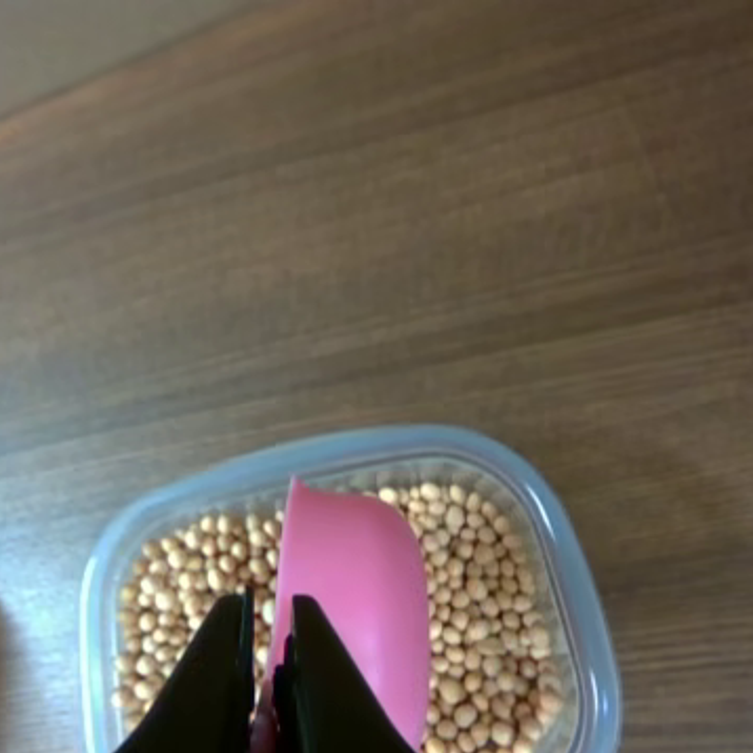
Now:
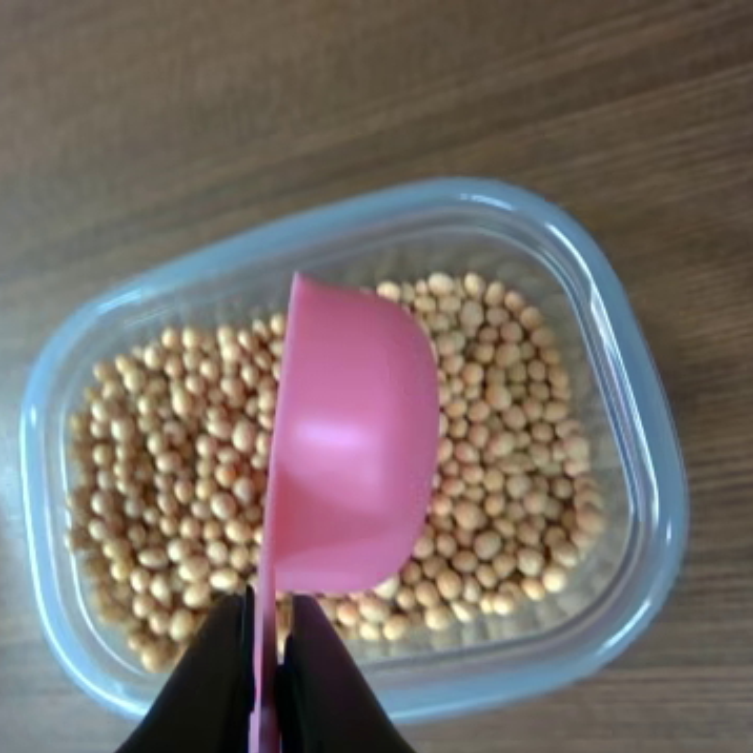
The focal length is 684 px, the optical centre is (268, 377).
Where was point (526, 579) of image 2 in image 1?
[500, 749]
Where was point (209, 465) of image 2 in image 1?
hidden
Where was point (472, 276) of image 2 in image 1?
[455, 487]
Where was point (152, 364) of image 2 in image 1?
[192, 545]
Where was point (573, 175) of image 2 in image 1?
[537, 394]
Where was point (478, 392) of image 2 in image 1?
[460, 583]
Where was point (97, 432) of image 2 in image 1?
[144, 602]
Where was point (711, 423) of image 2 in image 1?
[651, 613]
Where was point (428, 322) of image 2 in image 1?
[418, 522]
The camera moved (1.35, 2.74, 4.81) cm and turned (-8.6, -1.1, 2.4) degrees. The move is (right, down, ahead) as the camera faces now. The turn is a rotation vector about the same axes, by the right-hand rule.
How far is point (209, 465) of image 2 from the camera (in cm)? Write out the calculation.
Match in image 1: hidden, so can't triangulate
Depth by eye ~ 19.7 cm
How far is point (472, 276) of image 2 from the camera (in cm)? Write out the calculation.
Match in image 1: (455, 487)
Lens distortion: small
With the camera's turn undone = (455, 487) rotated by (8.6, 1.1, -2.4) degrees = (469, 376)
Parallax in y = 376 - 276 = 100 px
Pixels from centre = 376 - 377 = -1 px
Depth = (focal length * move down - pixels from centre * move ahead) / parallax = (684 * 2.74 - (-1) * 4.81) / 100 = (1874.16 - (-4.81)) / 100 = 1878.97 / 100 = 18.8 cm
